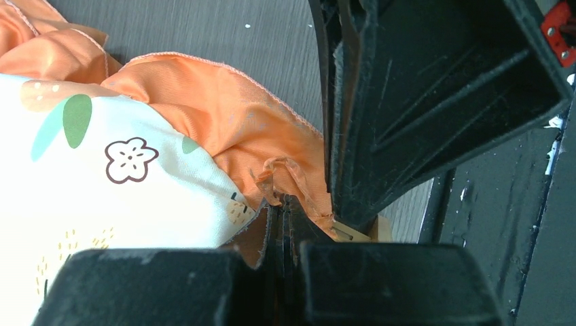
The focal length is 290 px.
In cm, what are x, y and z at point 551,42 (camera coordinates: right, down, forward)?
(6.7, -3.1, 7.4)

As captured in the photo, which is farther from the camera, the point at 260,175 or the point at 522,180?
the point at 522,180

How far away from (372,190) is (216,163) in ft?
0.267

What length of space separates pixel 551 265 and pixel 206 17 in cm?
36.3

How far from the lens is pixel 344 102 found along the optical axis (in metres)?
0.091

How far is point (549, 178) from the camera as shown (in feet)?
0.685

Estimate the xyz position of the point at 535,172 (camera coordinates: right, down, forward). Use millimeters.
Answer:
(182, 6, 212)

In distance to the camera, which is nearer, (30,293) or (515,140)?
(30,293)

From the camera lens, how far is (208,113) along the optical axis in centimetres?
16.4

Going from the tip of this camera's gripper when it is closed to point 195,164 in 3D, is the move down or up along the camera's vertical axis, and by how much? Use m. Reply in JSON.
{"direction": "up", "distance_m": 0.019}

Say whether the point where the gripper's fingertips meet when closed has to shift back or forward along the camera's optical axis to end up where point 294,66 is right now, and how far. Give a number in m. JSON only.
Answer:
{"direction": "forward", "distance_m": 0.119}

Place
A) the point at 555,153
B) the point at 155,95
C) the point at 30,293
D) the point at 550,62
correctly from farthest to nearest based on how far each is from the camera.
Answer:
the point at 555,153 → the point at 155,95 → the point at 30,293 → the point at 550,62

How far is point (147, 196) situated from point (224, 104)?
0.221 feet

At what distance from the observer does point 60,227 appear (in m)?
0.114

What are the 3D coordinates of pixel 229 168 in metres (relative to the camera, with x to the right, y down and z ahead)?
(-0.031, 0.002, 0.152)

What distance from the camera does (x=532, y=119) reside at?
0.277 ft

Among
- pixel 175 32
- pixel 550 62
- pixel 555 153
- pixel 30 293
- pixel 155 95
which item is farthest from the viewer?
pixel 175 32

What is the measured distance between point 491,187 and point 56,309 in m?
0.263

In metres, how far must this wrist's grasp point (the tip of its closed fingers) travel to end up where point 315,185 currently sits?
0.020

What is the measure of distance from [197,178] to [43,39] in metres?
0.163

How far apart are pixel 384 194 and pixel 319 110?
6.43 inches

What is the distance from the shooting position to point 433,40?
78mm

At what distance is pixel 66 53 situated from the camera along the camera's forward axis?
0.630ft

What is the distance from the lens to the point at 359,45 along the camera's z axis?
0.074 m

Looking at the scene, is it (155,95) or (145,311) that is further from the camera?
(155,95)

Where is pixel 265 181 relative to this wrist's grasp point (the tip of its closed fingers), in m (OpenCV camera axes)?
(-0.009, -0.009, 0.004)

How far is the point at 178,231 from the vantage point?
11.5 centimetres
